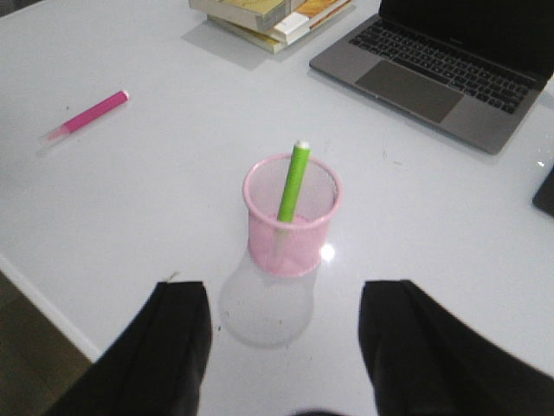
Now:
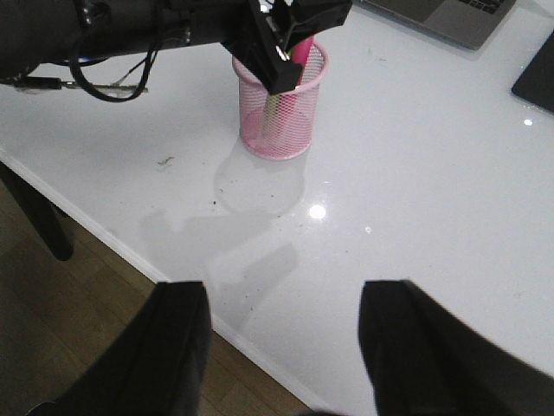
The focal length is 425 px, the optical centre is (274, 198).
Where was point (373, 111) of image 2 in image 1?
[387, 222]
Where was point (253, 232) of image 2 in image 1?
[258, 366]
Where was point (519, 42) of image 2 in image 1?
[540, 145]
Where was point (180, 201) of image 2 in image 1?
hidden
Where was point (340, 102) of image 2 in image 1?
[353, 211]
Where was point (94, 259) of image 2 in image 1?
hidden
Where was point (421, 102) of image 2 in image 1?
[438, 213]
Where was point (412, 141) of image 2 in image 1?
[428, 259]
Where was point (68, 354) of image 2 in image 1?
out of view
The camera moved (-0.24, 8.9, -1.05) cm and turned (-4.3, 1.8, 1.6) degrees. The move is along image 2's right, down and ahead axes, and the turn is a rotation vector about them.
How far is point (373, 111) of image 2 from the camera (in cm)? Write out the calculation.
Same point in image 1: (387, 222)
Lens distortion: small
With the camera's turn undone = (387, 222) rotated by (4.3, -1.8, -1.6) degrees = (373, 187)
Parallax in y = 187 - 111 = 76 px
Pixels from centre = 187 - 198 = -11 px
Depth = (focal length * move down - pixels from centre * move ahead) / parallax = (425 * 8.9 - (-11) * (-1.05)) / 76 = (3782.5 - 11.55) / 76 = 3770.95 / 76 = 49.6 cm
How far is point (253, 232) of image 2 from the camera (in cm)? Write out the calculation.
Same point in image 1: (258, 366)
Lens distortion: small
With the camera's turn undone = (258, 366) rotated by (4.3, -1.8, -1.6) degrees = (249, 331)
Parallax in y = 331 - 232 = 99 px
Pixels from centre = 331 - 198 = 133 px
Depth = (focal length * move down - pixels from centre * move ahead) / parallax = (425 * 8.9 - 133 * (-1.05)) / 99 = (3782.5 - (-139.65)) / 99 = 3922.15 / 99 = 39.6 cm
